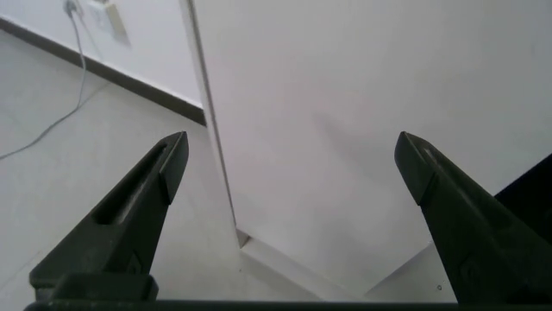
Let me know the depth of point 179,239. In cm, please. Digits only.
76.5
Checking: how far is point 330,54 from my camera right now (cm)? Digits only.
23.0
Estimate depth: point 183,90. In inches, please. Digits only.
35.7
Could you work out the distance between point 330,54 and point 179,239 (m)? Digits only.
0.689
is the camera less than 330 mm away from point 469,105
yes
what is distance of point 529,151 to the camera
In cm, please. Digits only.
20.9
